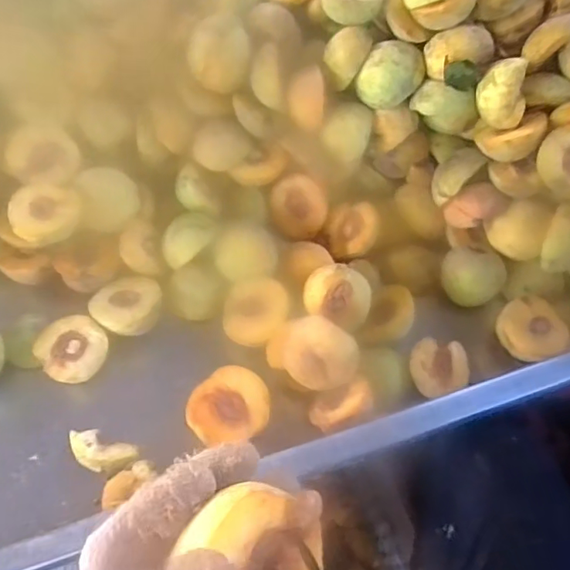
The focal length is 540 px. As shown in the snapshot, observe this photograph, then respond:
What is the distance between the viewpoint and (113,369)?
51.0 centimetres

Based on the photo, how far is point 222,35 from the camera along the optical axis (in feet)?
1.604

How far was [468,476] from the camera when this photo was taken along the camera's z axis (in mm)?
408

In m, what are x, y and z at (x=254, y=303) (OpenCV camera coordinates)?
(-0.028, 0.016, 0.487)

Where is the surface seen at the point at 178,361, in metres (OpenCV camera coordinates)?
(-0.102, 0.074, 0.517)

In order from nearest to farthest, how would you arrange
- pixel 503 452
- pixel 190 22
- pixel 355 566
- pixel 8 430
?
pixel 503 452 → pixel 8 430 → pixel 190 22 → pixel 355 566

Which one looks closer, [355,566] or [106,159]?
[106,159]

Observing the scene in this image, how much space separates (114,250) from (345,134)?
24.1 centimetres

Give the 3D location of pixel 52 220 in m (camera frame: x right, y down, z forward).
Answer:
(-0.205, -0.057, 0.475)

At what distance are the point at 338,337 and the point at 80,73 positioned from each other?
13.95 inches

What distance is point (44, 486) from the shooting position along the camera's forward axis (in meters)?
0.438

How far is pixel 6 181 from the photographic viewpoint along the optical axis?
0.499 meters

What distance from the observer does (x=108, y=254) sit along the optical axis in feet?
1.667

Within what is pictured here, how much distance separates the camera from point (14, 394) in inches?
19.10

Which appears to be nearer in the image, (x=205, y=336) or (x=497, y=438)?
(x=497, y=438)

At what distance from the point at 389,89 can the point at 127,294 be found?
0.304 meters

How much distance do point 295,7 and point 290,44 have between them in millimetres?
50

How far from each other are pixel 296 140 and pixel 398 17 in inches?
5.59

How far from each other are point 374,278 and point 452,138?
0.537ft

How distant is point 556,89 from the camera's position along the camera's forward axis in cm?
47.0

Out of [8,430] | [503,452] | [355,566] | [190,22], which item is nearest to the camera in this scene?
[503,452]

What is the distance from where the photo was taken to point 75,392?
0.493 metres

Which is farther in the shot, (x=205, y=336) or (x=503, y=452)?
(x=205, y=336)
